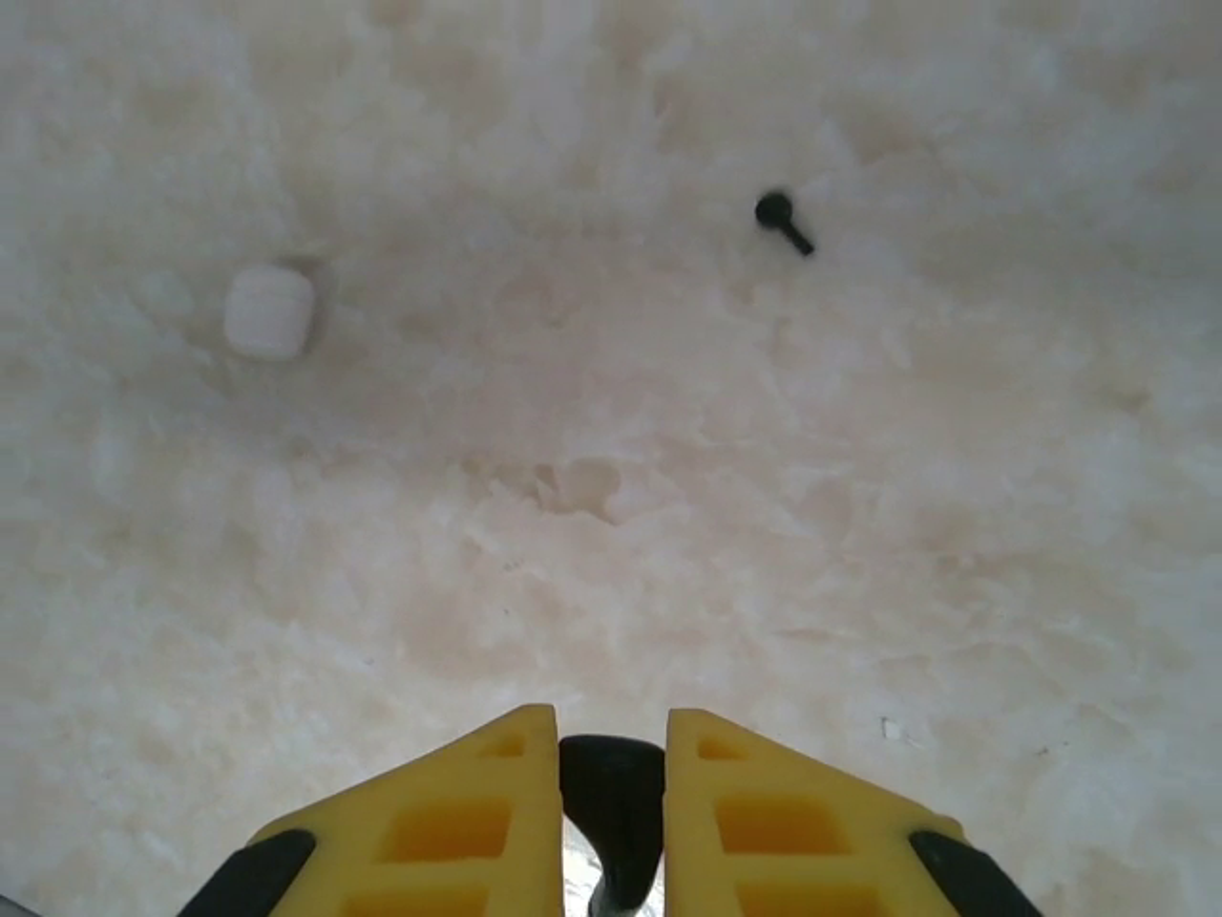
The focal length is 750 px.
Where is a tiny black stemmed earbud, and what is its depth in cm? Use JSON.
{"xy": [774, 211], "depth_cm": 31.7}
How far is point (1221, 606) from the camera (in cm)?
26.5
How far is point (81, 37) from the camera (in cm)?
45.1
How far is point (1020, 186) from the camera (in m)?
0.30
